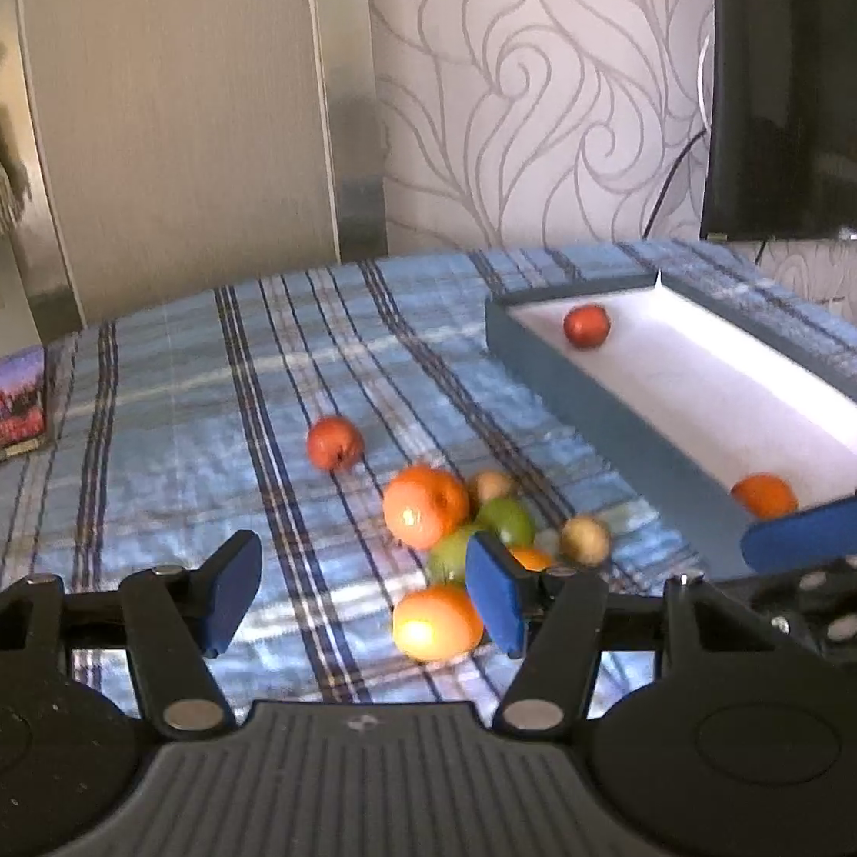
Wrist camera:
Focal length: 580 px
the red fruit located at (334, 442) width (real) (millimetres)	30
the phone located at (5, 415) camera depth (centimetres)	37
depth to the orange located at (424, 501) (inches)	10
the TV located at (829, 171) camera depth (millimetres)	655
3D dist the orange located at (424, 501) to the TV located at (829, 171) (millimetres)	954
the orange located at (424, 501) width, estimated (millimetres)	38
